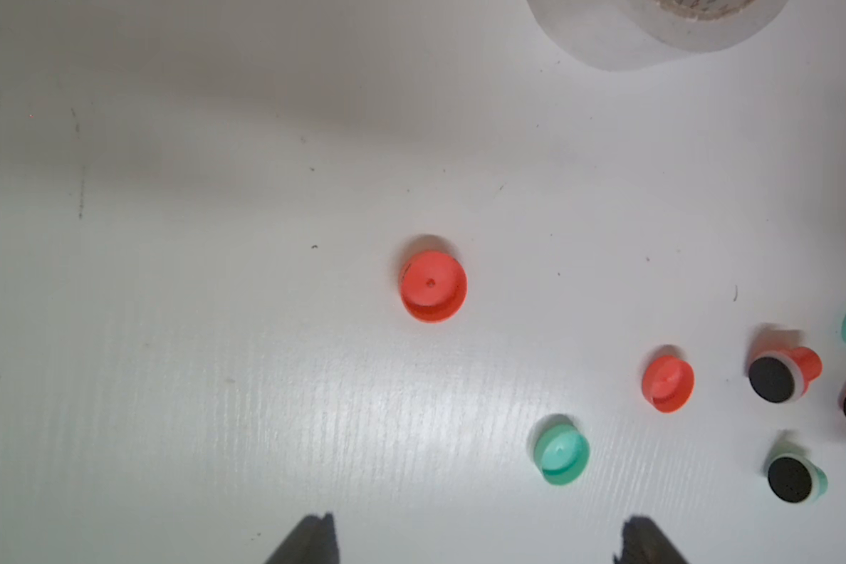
**A speaker who always confuses left and right asks for 'the right one' of the red cap located at (431, 274) and the tape roll located at (602, 10) in this picture. Which do they actually want, the tape roll located at (602, 10) or the red cap located at (431, 274)?**
The red cap

**Which direction, right or left in the image, do you nudge the tape roll located at (602, 10) to move it nearer the red cap located at (431, 274)?**
Left

